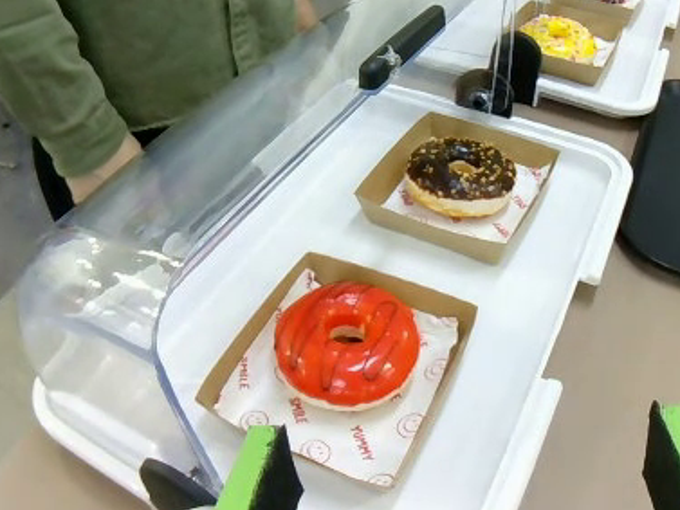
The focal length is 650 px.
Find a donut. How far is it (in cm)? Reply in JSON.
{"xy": [345, 339], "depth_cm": 41.0}
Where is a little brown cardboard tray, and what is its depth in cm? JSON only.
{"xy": [525, 152], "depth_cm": 58.8}
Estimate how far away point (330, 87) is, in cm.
31.1
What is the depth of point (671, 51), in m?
0.82
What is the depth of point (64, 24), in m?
0.47
